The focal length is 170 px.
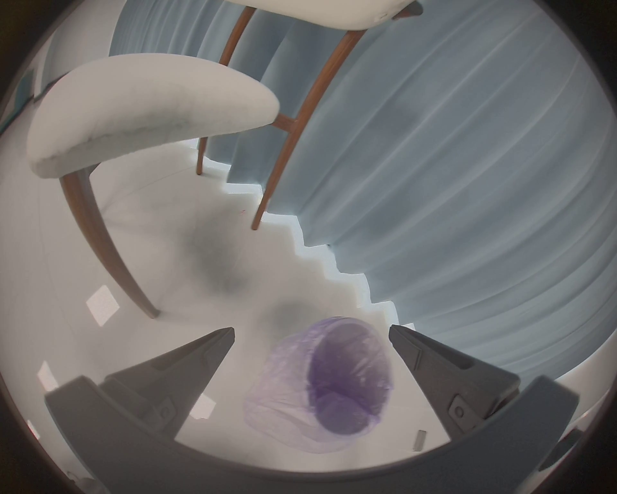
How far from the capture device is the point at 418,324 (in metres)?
0.721

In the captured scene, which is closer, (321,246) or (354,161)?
(354,161)

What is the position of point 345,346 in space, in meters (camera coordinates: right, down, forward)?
(0.078, 0.206, 0.311)

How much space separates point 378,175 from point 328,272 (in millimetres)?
418

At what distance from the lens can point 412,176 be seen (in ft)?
1.395

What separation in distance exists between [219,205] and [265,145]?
27.5 cm

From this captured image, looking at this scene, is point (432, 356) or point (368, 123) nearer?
point (432, 356)

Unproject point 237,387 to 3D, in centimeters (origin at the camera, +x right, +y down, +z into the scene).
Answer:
(-17.7, 35.2, 32.4)

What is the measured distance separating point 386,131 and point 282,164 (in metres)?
0.284

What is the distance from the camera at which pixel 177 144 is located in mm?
585

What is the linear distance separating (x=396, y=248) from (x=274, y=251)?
17.15 inches

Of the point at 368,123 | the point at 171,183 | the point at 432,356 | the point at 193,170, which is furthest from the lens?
the point at 193,170

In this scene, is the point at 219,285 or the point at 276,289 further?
the point at 276,289

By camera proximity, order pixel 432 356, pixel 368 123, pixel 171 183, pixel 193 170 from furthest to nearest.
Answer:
pixel 193 170, pixel 171 183, pixel 368 123, pixel 432 356

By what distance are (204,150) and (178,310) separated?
0.541 metres

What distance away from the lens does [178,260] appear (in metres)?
0.406

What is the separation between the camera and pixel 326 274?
0.668m

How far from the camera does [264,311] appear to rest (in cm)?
46.9

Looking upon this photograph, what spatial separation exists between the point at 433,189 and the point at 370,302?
0.541 meters

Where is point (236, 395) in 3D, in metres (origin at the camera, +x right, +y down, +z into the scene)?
(-0.179, 0.369, 0.311)

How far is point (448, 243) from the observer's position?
45.1cm

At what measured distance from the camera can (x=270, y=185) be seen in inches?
17.64

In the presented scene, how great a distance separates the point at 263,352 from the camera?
40.8 cm
